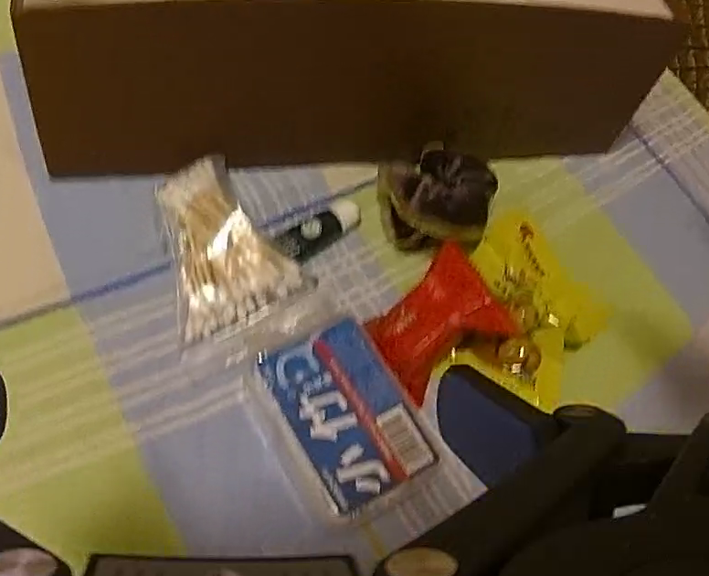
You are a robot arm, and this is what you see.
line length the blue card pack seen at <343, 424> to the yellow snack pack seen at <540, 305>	12 cm
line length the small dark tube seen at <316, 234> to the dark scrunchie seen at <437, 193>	6 cm
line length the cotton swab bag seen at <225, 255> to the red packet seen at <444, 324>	10 cm
